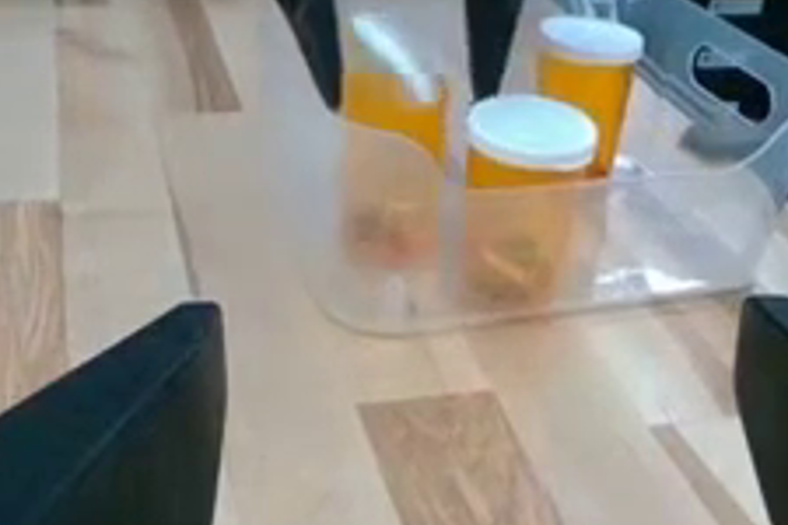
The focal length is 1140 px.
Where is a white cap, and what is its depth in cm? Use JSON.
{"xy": [534, 131], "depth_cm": 39.7}
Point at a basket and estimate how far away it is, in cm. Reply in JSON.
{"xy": [674, 225], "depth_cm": 41.6}
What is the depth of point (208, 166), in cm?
50.8
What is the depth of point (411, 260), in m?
0.387
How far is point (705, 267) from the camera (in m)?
0.435
